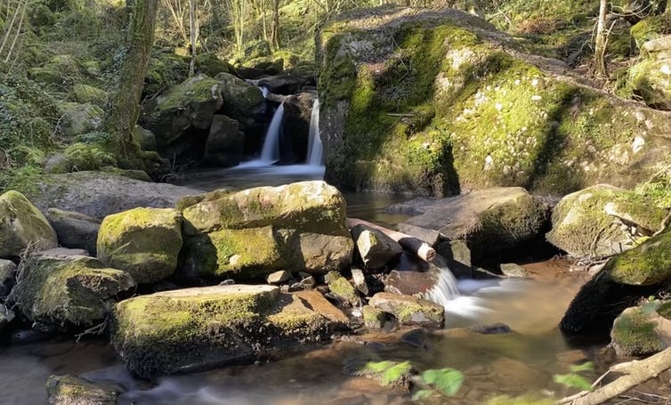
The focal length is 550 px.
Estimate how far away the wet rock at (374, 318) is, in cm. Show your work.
Edges: (361, 314), (386, 314)
Real size ≈ 21.7 cm
Size in pixels = 386 - 361 = 25 px
Depth = focal length * real size / size in pixels = 550 * 21.7 / 25 = 477.4 cm
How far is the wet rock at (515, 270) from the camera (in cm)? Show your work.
Edges: (501, 271), (530, 272)
Real size ≈ 33.0 cm
Size in pixels = sqrt((530 - 501)^2 + (272 - 271)^2) = 29 px
Depth = focal length * real size / size in pixels = 550 * 33.0 / 29 = 625.9 cm
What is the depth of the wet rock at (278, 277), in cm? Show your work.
Edges: (266, 281), (291, 273)
Real size ≈ 25.2 cm
Size in pixels = sqrt((291 - 266)^2 + (281 - 273)^2) = 26 px
Depth = focal length * real size / size in pixels = 550 * 25.2 / 26 = 533.1 cm
